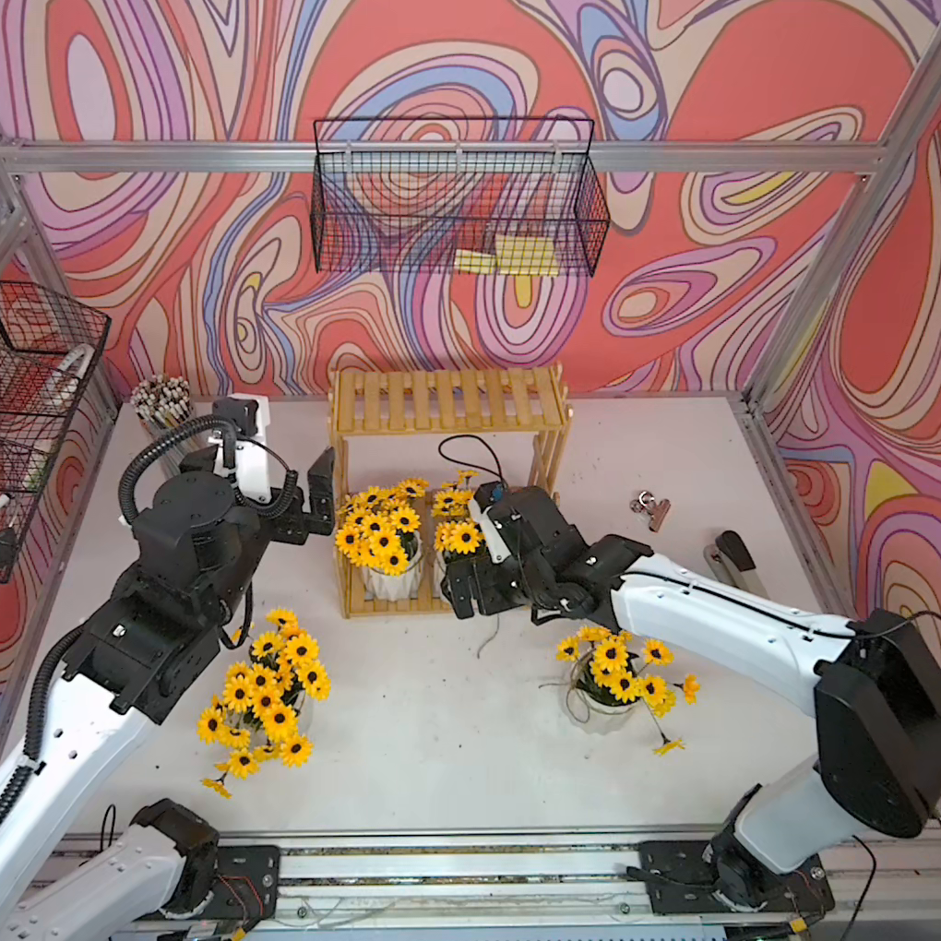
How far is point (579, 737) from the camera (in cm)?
85.3
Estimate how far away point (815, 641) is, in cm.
48.1
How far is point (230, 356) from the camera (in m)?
1.195
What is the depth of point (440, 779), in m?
0.829
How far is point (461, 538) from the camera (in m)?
0.820
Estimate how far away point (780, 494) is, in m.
1.125
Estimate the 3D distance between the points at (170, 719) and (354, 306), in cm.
78.1
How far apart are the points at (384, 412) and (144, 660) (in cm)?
44.0
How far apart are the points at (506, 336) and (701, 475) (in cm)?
40.1
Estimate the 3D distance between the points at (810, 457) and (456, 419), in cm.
69.7
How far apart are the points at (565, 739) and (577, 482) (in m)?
0.419
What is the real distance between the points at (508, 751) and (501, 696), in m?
0.070
